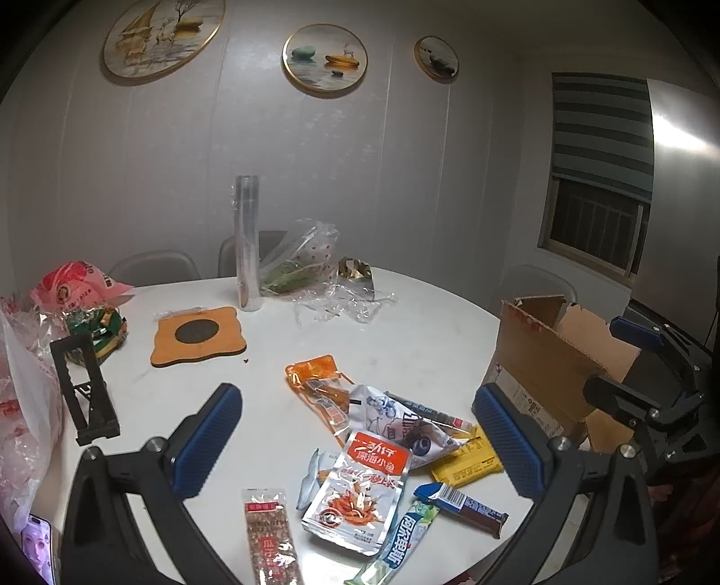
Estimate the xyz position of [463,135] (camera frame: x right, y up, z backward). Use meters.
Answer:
(0.619, 0.996, -1.328)

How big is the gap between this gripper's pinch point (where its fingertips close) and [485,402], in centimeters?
6.1

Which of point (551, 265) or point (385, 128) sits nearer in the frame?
point (385, 128)

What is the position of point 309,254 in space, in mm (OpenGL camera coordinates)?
(-109, 110, -598)

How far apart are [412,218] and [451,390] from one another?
119.1 cm

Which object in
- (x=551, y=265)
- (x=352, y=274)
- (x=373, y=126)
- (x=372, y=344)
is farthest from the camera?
(x=551, y=265)

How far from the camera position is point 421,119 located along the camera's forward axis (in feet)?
3.916

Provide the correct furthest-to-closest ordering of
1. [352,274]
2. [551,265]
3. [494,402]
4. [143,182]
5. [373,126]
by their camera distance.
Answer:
[551,265] → [373,126] → [143,182] → [352,274] → [494,402]

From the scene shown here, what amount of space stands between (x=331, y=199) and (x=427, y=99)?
78.9cm

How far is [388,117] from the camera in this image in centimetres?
112.4

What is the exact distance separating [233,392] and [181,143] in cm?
118.4

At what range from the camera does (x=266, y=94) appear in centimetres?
85.8

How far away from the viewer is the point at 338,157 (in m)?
1.126

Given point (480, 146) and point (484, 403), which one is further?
point (480, 146)

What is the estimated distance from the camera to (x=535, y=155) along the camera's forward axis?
148.1cm

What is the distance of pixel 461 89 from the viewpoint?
1.177 metres

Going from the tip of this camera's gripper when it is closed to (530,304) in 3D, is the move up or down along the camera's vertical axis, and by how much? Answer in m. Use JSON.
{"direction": "up", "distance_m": 0.034}

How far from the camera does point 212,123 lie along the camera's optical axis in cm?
82.3

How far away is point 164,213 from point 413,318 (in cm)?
105.3

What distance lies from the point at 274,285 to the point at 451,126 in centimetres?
135.8

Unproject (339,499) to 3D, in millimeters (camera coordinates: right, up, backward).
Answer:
(-17, -169, -195)

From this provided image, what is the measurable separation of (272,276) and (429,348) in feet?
1.311

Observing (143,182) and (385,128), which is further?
(385,128)

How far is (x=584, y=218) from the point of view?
1381 mm

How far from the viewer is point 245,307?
1.923ft

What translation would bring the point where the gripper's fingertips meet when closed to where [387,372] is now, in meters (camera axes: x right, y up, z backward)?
(0.047, -0.079, -0.315)

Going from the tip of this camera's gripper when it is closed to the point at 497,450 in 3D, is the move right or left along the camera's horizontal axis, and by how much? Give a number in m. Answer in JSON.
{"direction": "right", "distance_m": 0.053}
